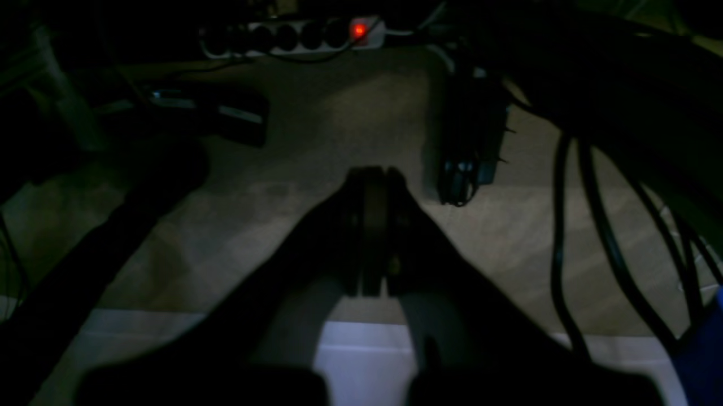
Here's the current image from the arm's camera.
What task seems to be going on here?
No clear task can be made out in this dark view of a floor with cables.
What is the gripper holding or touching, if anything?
Nothing that can be seen
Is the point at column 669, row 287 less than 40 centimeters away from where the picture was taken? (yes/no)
no
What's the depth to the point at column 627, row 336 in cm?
117.1 centimeters
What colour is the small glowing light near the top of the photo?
Red
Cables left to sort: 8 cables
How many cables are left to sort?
There are 8 cables left to sort.
